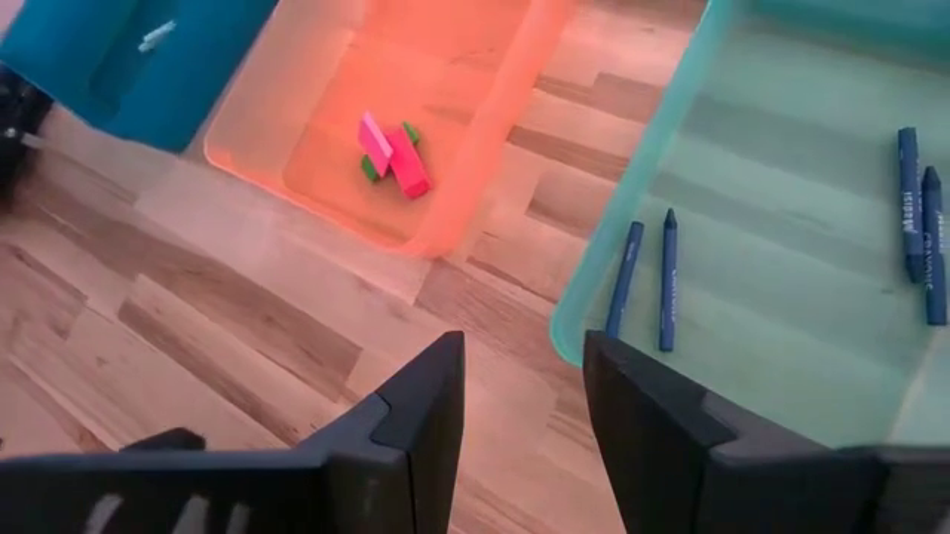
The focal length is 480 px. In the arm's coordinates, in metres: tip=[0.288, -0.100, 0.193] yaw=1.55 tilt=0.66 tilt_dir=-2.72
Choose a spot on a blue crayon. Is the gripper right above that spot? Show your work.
Blue crayon: pixel (634, 236)
Spot straight below the gripper: (606, 368)
Error right in the picture ≈ 0.022 m
Error up in the picture ≈ 0.080 m
Picture right, in the arm's axes = (cos(yaw), sin(yaw)) = (cos(1.55), sin(1.55)) = (0.021, 1.000)
Picture up, in the arm's axes = (-sin(yaw), cos(yaw)) = (-1.000, 0.021)
Move = error right × picture right + error up × picture up = 0.022 × (0.021, 1.000) + 0.080 × (-1.000, 0.021) = (-0.080, 0.024) m
New position = tip + move = (0.288, -0.100) + (-0.080, 0.024) = (0.208, -0.076) m
Length of the move = √((-0.080)² + 0.024²) = 0.084 m
Lined up (within 0.02 m)? 0.084 ≥ 0.02, so no
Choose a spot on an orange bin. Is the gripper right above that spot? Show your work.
Orange bin: pixel (431, 64)
Spot straight below the gripper: (606, 368)
Error right in the picture ≈ -0.120 m
Error up in the picture ≈ 0.234 m
Picture right, in the arm's axes = (cos(yaw), sin(yaw)) = (cos(1.55), sin(1.55)) = (0.021, 1.000)
Picture up, in the arm's axes = (-sin(yaw), cos(yaw)) = (-1.000, 0.021)
Move = error right × picture right + error up × picture up = -0.120 × (0.021, 1.000) + 0.234 × (-1.000, 0.021) = (-0.237, -0.115) m
New position = tip + move = (0.288, -0.100) + (-0.237, -0.115) = (0.051, -0.215) m
Length of the move = √((-0.237)² + (-0.115)²) = 0.263 m
Lined up (within 0.02 m)? 0.263 ≥ 0.02, so no
